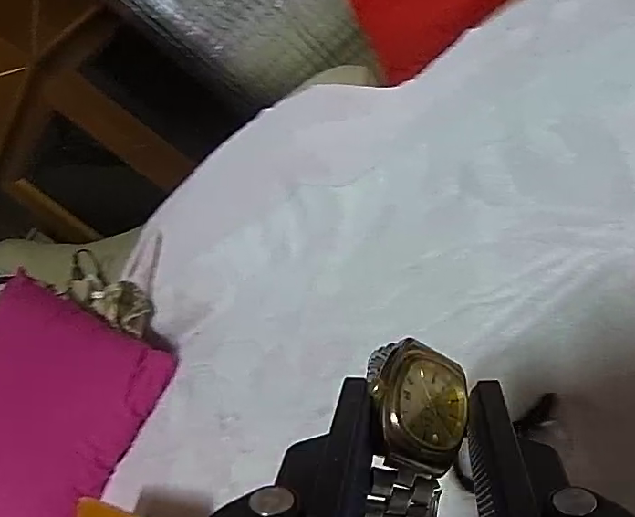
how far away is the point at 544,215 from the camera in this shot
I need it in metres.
0.296 meters

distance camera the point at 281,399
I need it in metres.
0.422 meters

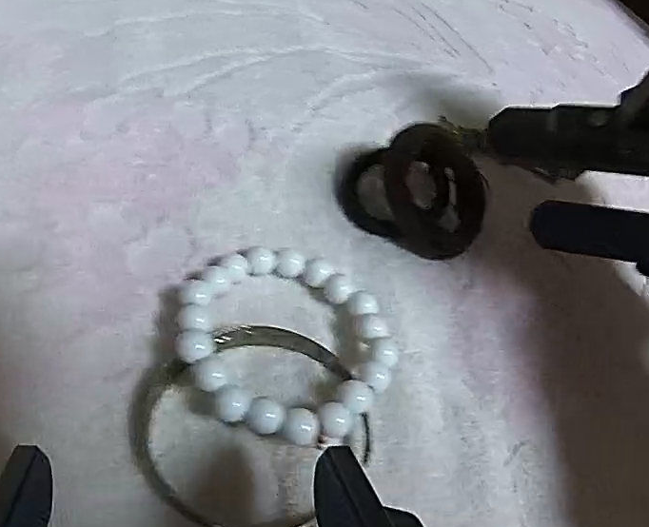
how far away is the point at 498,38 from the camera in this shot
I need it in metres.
0.360 meters

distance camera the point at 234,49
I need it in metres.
0.263 meters

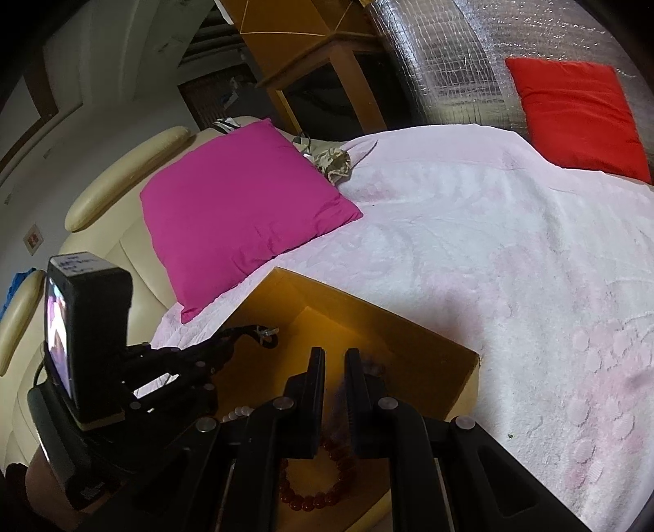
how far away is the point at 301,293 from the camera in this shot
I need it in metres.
0.252 meters

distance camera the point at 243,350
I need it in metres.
0.236 meters

